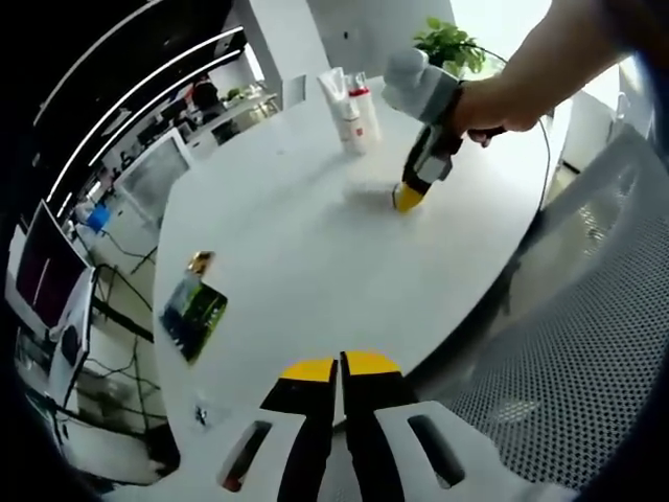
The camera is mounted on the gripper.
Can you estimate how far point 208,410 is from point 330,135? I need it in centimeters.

About 63 cm, straight-line.

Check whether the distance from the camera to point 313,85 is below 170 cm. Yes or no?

No.

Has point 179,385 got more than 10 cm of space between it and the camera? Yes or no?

Yes.

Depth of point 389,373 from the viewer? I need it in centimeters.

Looks like 8 cm.

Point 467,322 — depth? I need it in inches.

Its depth is about 7 in.

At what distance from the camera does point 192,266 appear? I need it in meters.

Approximately 0.35 m.

